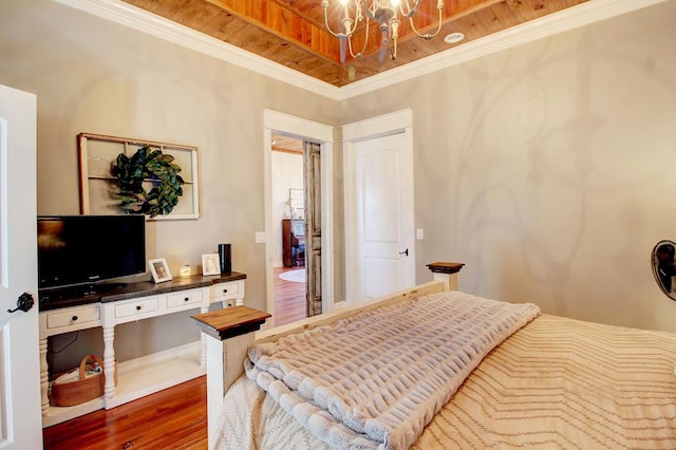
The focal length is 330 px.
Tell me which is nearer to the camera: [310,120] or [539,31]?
[539,31]

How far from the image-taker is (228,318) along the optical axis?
1.21 m

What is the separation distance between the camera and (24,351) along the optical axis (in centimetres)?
164

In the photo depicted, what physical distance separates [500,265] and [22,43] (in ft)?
12.8

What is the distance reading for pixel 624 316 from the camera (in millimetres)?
2416

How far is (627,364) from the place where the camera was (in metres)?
1.21

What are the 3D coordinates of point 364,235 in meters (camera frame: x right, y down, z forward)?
(0.33, 0.12, 4.05)

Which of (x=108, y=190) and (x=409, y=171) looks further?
(x=409, y=171)

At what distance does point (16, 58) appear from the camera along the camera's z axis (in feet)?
6.92

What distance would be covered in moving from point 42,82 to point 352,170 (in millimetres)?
2910

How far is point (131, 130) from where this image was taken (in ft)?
8.39

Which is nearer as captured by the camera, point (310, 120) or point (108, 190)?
point (108, 190)

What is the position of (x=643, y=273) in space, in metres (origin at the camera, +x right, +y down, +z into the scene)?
(2.17, 0.34, 2.34)

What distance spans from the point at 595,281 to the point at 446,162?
1569 millimetres

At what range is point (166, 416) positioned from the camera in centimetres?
206

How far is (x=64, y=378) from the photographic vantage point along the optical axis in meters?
2.10

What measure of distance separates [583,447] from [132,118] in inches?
123

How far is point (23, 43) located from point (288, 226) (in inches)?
252

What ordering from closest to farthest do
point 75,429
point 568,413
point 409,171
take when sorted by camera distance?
point 568,413
point 75,429
point 409,171

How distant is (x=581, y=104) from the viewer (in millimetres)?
2553

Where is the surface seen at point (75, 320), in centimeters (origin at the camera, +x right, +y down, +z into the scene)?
(-162, 59, 204)

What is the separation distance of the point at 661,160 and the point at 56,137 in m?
4.14

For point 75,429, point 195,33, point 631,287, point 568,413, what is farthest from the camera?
point 195,33
